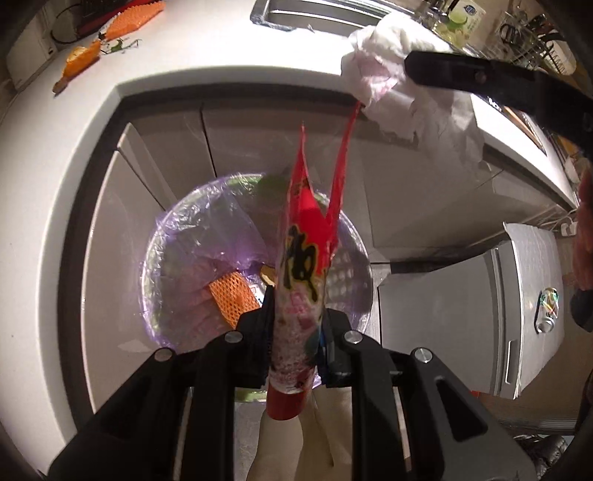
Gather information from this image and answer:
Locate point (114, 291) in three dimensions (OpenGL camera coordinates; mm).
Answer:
(-166, -47, -163)

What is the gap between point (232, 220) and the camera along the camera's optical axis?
0.290 m

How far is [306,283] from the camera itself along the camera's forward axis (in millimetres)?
74

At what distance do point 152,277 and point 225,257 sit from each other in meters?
0.131

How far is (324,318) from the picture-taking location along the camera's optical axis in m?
0.091

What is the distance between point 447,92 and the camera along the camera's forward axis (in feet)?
0.232

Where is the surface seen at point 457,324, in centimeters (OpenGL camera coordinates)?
(45.9, -23.3, -48.4)

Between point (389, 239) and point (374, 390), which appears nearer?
point (374, 390)

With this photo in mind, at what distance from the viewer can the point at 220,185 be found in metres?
0.260

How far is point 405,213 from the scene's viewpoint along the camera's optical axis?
43.2 centimetres

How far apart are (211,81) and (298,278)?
169 millimetres

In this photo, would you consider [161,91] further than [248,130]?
No

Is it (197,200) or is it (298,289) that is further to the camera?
(197,200)

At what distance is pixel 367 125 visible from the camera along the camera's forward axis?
0.675 ft

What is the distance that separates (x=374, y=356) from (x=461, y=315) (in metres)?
0.626

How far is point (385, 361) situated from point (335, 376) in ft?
0.057

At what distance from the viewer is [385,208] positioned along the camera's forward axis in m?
0.409

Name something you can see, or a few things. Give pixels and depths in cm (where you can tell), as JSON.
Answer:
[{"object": "torn red snack wrapper", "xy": [306, 252], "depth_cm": 7.4}, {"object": "paper towel", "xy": [400, 93], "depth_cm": 8.1}, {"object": "round trash bin", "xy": [178, 237], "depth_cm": 24.3}, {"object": "orange foam net", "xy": [232, 296]}]
